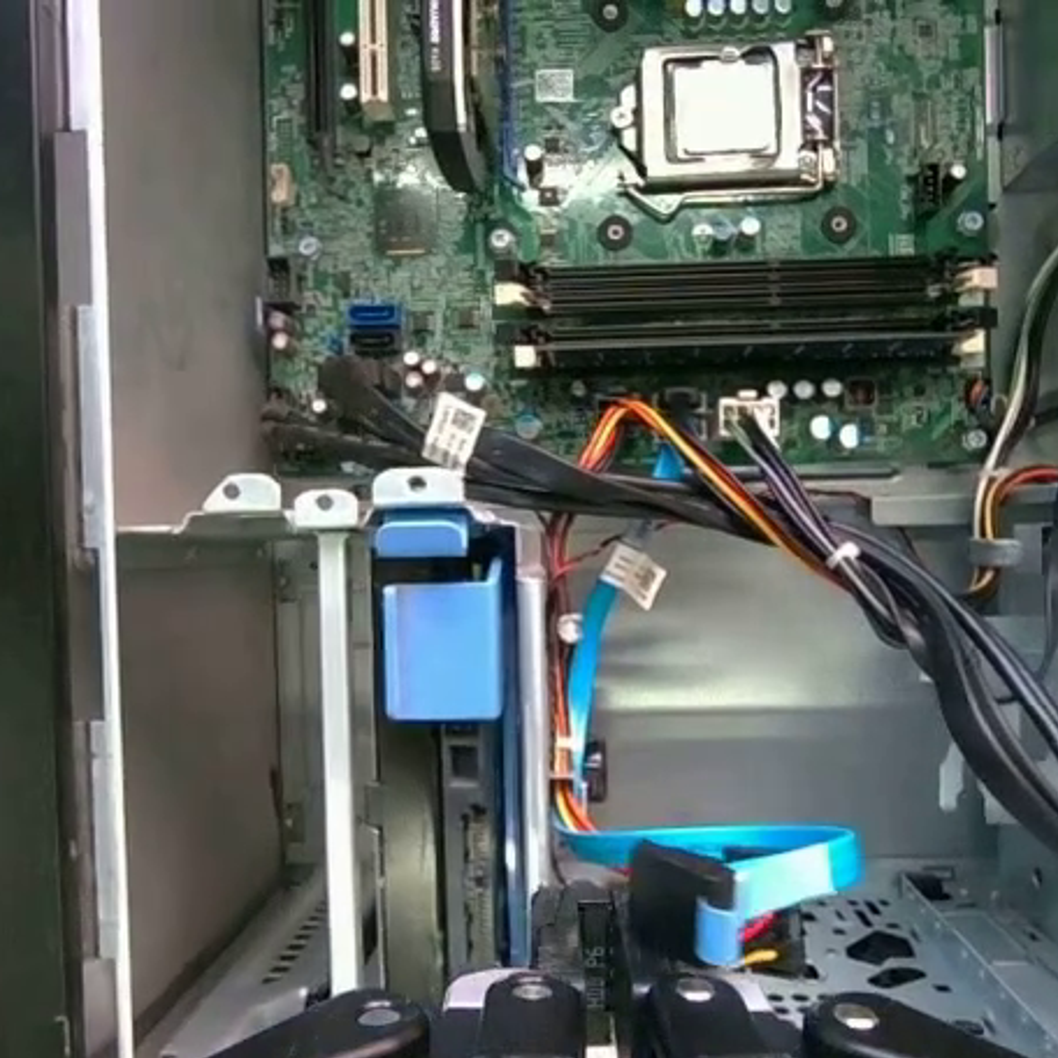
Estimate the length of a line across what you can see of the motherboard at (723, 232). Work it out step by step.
Actual span ≈ 24.4 cm
Endpoints: (267, 232), (989, 232)
Span in the image = 989 - 267 = 722 px
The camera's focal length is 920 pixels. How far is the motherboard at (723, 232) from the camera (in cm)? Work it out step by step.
Depth = focal length × actual span / span in the image = 920 × 24.4 / 722 = 31.1 cm
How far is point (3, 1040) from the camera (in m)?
0.163
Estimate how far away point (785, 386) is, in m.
0.304
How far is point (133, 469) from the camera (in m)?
0.224
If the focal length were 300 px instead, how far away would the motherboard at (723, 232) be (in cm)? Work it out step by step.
Depth = focal length × actual span / span in the image = 300 × 24.4 / 722 = 10.1 cm
